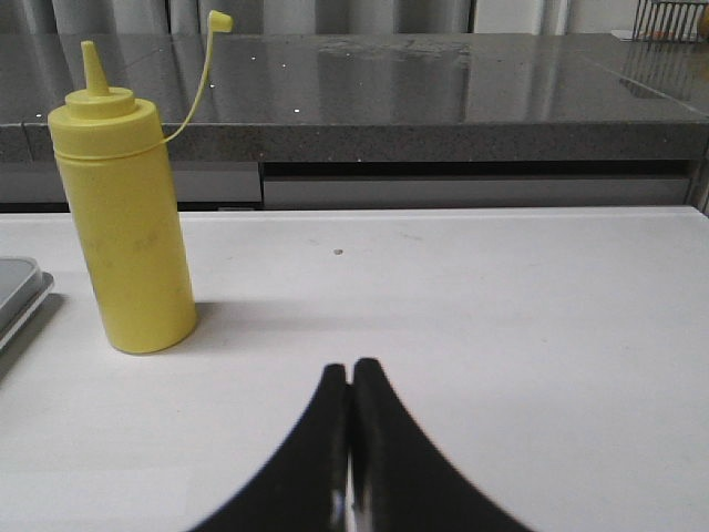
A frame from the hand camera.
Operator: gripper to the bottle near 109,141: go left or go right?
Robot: left
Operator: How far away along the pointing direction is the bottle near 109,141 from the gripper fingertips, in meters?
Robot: 0.210 meters
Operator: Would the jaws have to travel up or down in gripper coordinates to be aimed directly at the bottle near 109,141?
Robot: up
